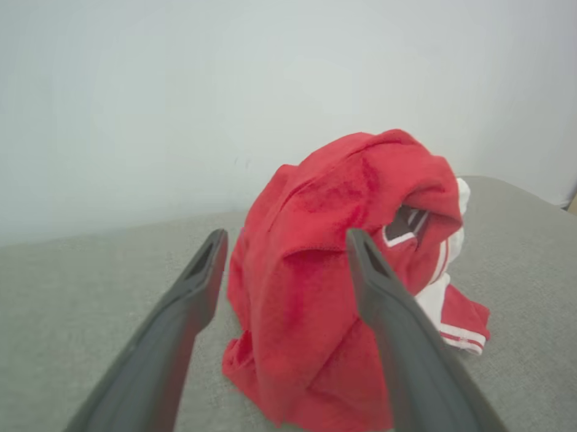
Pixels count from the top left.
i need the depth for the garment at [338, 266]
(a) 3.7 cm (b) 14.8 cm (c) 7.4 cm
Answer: (b) 14.8 cm
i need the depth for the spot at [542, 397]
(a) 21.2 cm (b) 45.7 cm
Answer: (a) 21.2 cm
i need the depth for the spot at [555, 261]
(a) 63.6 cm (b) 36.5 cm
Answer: (b) 36.5 cm
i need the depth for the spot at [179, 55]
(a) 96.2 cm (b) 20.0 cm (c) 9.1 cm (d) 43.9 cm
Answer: (d) 43.9 cm
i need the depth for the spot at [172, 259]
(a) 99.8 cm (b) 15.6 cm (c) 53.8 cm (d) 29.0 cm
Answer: (d) 29.0 cm
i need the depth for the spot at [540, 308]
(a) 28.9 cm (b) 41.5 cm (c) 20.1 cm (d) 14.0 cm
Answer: (a) 28.9 cm
